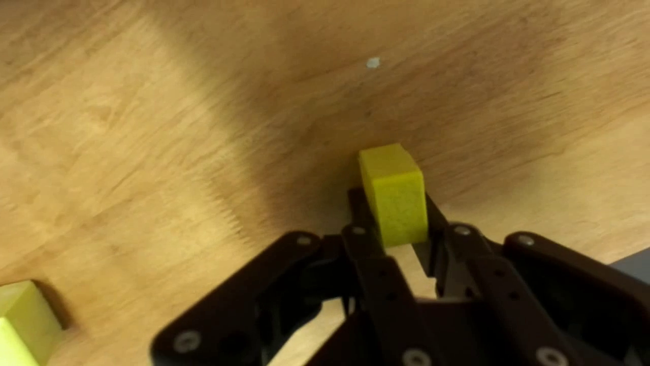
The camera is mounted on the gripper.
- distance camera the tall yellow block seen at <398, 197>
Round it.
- 0.13 m
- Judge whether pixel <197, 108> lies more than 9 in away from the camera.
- no
